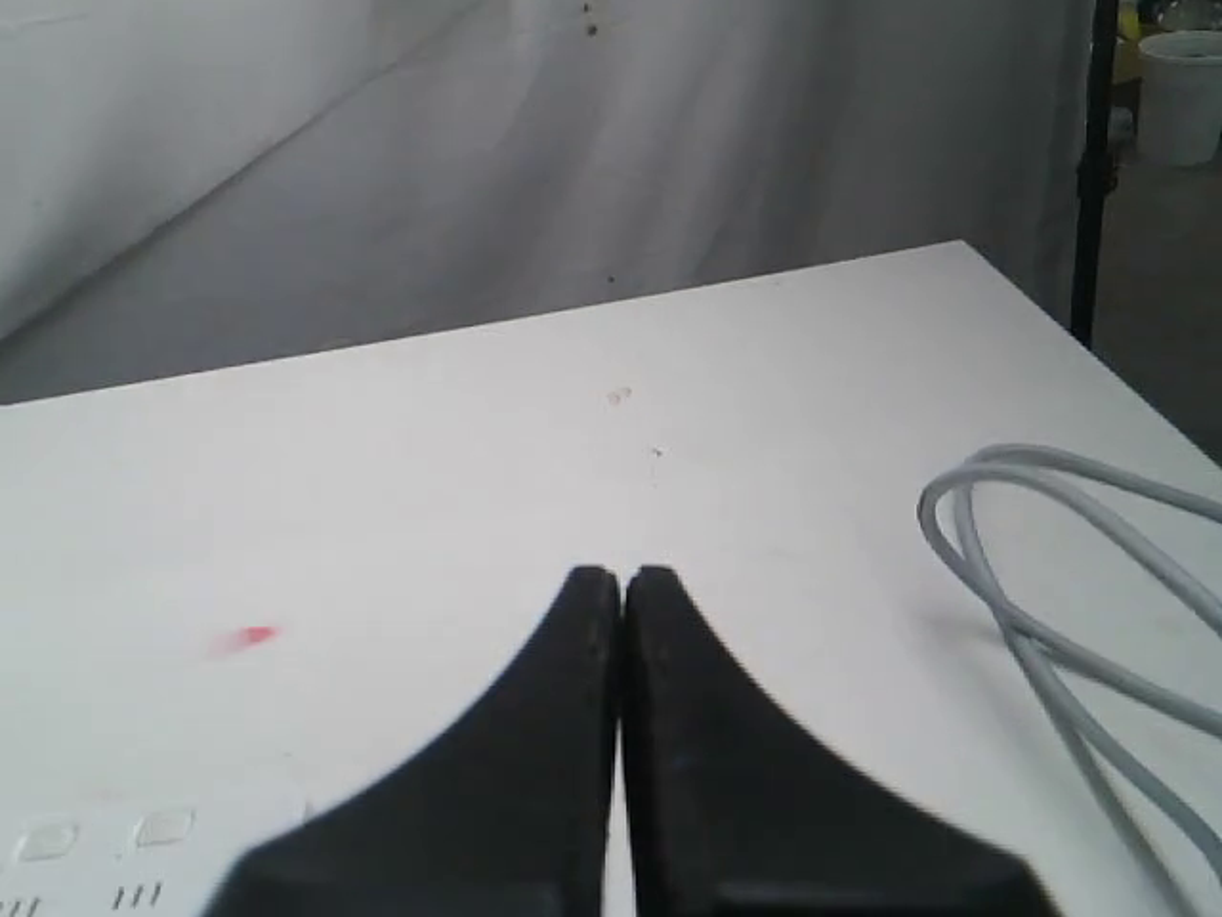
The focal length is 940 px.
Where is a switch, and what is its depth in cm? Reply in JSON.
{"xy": [167, 826], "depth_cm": 33.5}
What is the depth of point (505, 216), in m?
0.940
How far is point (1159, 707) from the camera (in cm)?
35.3
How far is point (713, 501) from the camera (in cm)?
48.9
